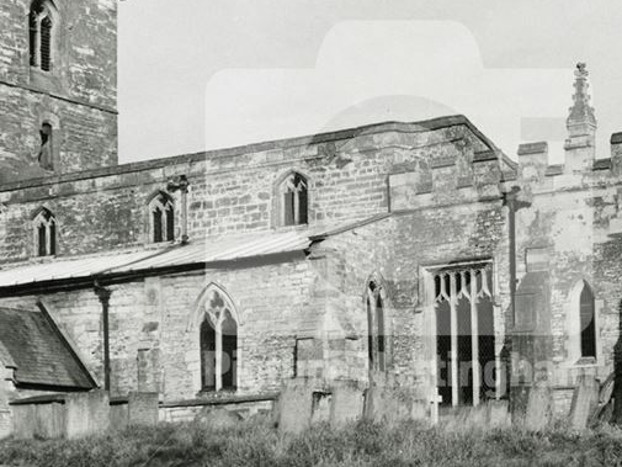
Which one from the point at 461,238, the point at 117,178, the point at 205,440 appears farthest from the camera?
the point at 117,178

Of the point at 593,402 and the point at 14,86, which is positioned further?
the point at 14,86

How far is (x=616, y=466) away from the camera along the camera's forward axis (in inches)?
756

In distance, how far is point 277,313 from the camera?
109 ft

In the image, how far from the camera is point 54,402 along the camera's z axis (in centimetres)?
2892

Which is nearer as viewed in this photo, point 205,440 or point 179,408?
point 205,440

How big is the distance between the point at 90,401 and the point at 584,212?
442 inches

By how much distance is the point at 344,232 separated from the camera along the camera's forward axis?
3271cm

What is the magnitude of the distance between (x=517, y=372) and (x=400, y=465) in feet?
35.8

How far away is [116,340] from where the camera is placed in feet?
118

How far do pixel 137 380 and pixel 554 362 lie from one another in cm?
997

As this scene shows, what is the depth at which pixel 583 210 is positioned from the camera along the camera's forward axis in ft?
102

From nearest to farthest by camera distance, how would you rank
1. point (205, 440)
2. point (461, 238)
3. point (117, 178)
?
point (205, 440)
point (461, 238)
point (117, 178)

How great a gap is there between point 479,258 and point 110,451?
1095 centimetres

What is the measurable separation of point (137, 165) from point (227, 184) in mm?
3318

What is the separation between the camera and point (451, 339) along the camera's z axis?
32856mm

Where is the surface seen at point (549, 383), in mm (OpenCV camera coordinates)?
(4887, 3078, 30586)

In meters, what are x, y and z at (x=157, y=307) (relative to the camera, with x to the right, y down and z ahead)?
(-3.57, 1.71, 35.21)

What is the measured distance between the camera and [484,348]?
106 ft

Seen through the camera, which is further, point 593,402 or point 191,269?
point 191,269

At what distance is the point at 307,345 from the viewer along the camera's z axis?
103 ft

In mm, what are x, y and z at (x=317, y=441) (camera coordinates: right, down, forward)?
(93, 3044, 22070)

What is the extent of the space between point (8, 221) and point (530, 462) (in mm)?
26749
